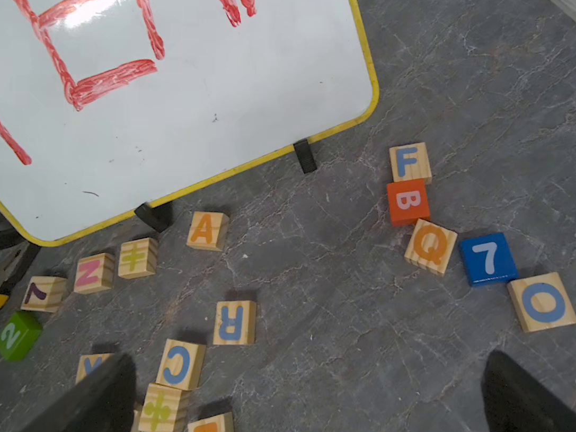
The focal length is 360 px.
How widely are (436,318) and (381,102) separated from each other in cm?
18.4

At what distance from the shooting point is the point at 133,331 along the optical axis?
0.34 metres

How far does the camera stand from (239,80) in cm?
29.1

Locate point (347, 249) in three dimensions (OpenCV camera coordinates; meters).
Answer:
(0.050, 0.025, 0.295)

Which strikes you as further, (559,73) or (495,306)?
(559,73)

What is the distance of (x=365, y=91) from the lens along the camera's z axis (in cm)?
29.3

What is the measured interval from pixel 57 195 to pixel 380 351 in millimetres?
308

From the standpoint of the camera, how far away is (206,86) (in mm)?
293

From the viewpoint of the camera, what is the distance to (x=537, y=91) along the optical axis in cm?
28.4

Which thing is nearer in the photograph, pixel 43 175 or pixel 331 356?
pixel 331 356

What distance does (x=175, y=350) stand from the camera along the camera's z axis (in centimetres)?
30.2

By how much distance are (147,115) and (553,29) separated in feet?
1.22

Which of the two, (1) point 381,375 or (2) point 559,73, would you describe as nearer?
(1) point 381,375

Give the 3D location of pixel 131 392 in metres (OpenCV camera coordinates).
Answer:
(-0.041, 0.043, 0.101)

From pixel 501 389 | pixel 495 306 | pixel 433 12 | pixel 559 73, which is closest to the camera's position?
pixel 501 389

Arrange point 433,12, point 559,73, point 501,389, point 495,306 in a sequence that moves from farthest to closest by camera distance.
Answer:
point 433,12 > point 559,73 > point 495,306 > point 501,389

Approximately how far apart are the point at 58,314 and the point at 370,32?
40.8 cm

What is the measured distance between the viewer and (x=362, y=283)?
0.28 m

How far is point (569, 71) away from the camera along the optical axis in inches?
11.06

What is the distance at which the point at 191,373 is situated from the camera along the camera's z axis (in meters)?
0.29

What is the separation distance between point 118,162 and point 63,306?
149mm

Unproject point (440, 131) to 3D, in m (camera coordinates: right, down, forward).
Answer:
(0.134, -0.070, 0.300)

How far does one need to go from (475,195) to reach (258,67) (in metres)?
0.20
